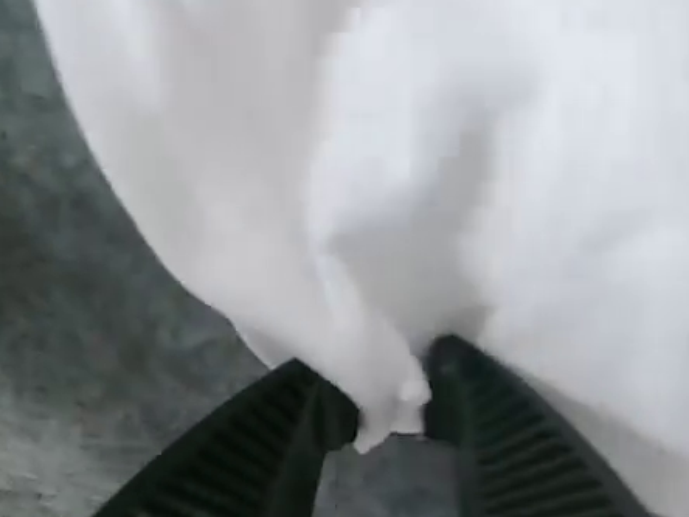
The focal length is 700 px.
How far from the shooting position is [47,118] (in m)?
0.15

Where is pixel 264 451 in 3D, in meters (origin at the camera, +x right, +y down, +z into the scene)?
(-0.011, 0.027, 0.102)

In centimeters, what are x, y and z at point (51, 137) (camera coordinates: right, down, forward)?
(-6.1, -2.5, 14.9)

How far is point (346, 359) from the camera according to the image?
125 millimetres

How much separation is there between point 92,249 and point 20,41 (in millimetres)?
45

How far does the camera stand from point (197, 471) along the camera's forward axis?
0.10 metres

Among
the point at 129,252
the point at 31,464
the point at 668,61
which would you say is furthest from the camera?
the point at 31,464

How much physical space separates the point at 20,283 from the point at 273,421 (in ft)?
0.31

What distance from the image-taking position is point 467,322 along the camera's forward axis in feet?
0.41

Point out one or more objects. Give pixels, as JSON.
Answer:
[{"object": "white shirt", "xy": [509, 138]}]

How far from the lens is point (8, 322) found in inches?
7.11

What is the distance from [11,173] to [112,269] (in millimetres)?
30

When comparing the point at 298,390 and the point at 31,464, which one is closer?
the point at 298,390

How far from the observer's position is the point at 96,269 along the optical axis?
0.16m

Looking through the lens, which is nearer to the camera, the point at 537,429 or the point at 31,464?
the point at 537,429

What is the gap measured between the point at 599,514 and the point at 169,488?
0.177 ft

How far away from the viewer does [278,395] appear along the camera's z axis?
0.11 metres

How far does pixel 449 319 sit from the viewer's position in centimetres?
12.6
